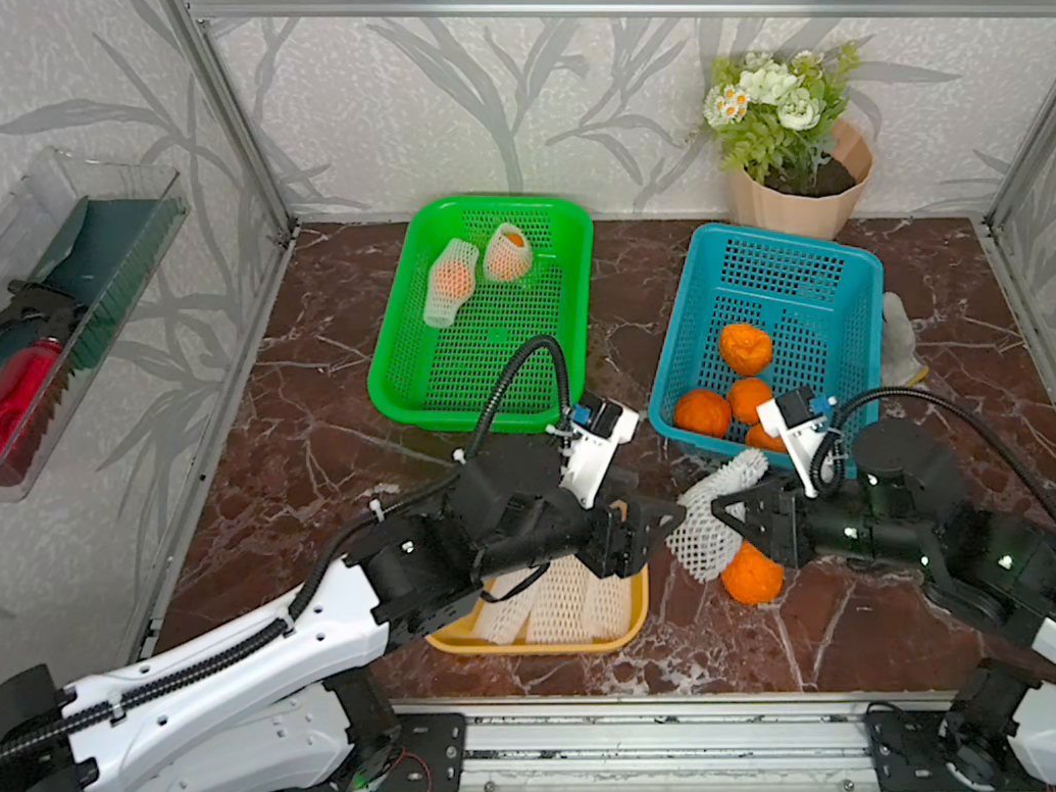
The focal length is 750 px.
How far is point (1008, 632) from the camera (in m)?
0.541
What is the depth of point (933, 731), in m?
0.760
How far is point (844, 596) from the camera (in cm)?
85.4
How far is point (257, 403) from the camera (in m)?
1.015
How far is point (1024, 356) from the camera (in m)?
1.068
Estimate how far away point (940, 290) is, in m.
1.140
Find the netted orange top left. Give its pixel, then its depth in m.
(453, 271), 1.069 m
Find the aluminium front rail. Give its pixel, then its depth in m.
(510, 755), 0.761 m
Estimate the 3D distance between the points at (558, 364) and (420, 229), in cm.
53.5
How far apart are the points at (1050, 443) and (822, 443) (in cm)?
51.4
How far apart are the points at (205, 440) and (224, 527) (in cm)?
17.7
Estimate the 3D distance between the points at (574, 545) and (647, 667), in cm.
26.5
